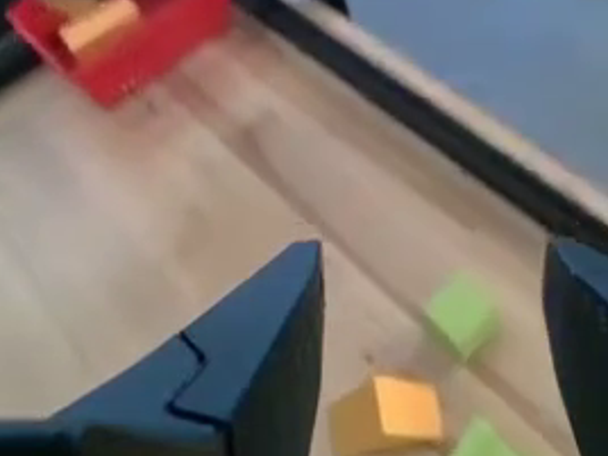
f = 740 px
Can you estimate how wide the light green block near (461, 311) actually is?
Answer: My estimate is 3.6 cm.
